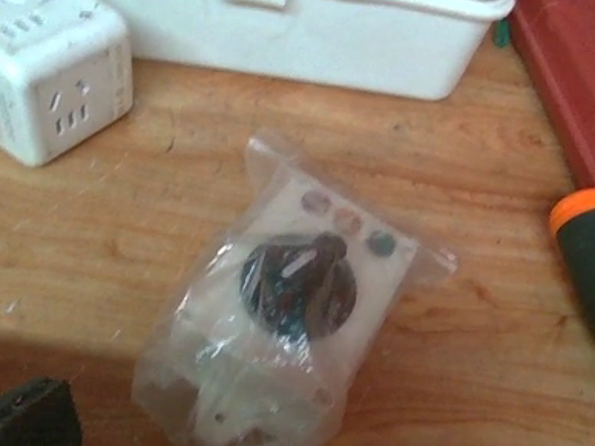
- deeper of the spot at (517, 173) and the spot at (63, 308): the spot at (517, 173)
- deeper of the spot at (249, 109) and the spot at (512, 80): the spot at (512, 80)
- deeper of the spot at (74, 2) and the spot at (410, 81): the spot at (410, 81)
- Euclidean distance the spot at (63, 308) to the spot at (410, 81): 21.2 cm
